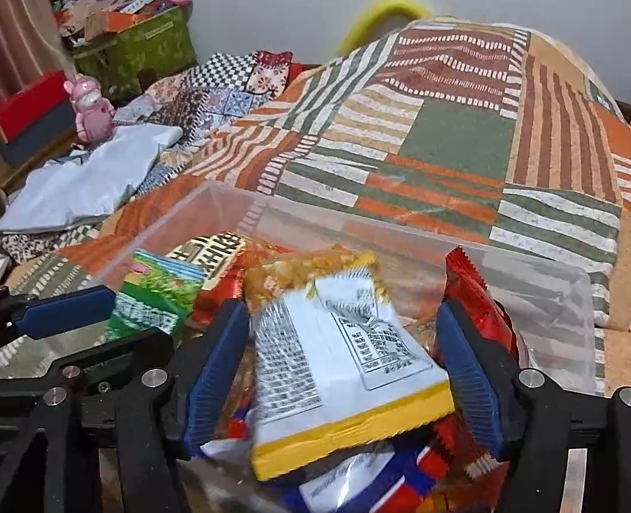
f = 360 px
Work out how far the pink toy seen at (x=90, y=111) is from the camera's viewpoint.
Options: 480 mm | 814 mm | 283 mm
814 mm
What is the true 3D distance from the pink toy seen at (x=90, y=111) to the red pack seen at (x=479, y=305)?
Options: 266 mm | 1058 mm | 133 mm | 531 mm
1058 mm
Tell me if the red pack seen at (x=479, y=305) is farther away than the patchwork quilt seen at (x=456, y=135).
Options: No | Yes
No
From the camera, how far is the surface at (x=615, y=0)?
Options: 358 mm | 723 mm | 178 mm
723 mm
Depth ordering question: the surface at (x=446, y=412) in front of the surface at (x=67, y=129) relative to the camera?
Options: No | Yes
Yes
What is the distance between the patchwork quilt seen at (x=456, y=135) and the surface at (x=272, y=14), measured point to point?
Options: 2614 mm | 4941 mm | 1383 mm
1383 mm
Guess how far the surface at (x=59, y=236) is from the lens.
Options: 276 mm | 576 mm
576 mm
